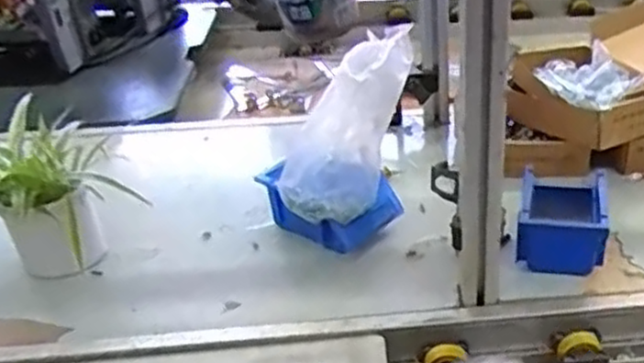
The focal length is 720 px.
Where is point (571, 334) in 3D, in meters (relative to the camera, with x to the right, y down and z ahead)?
(0.271, 0.166, 0.743)

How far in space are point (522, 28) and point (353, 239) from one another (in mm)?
997

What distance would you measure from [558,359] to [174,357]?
16.20 inches

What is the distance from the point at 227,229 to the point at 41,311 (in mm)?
240

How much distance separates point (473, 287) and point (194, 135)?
0.610 metres

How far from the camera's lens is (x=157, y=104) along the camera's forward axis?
1.424m

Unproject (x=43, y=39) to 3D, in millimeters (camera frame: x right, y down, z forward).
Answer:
(-501, -252, 1523)

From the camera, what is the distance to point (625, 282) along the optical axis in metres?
0.781

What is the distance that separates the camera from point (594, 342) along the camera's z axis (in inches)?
29.11

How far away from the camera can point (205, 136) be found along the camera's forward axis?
4.069 feet

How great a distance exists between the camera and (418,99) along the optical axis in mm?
1154

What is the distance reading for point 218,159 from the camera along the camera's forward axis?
1.194 metres

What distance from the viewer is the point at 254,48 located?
182.9 centimetres

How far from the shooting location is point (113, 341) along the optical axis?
31.84 inches

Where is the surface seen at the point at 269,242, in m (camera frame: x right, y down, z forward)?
(-0.063, 0.080, 0.955)

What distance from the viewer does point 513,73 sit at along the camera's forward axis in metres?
1.051

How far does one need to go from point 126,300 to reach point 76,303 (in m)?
0.060

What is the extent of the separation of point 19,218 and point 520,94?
0.666 metres
